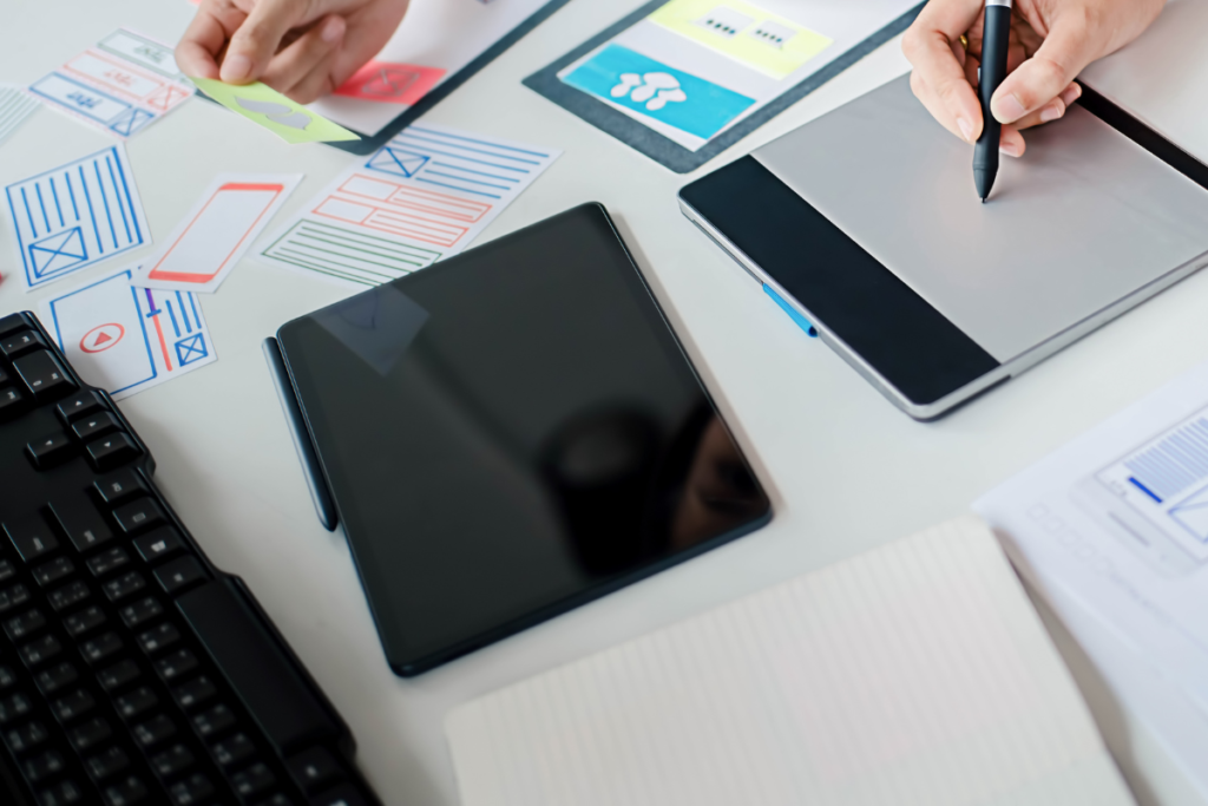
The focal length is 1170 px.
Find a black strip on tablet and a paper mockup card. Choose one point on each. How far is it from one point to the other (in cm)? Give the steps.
Black strip on tablet: pixel (840, 282), depth ≈ 52.6 cm
Paper mockup card: pixel (129, 334), depth ≈ 59.9 cm
Gap across the image ≈ 35.1 cm
Depth gap = 59.9 - 52.6 = 7.3 cm
Distance = √(gap across the image² + depth gap²) = √(35.1² + 7.3²) = 35.9 cm
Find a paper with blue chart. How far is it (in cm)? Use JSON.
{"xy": [406, 205], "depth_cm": 62.3}
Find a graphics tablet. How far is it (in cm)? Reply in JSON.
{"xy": [513, 437], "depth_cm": 51.3}
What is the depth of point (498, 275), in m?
0.571
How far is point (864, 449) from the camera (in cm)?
50.0
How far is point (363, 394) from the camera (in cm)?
53.7
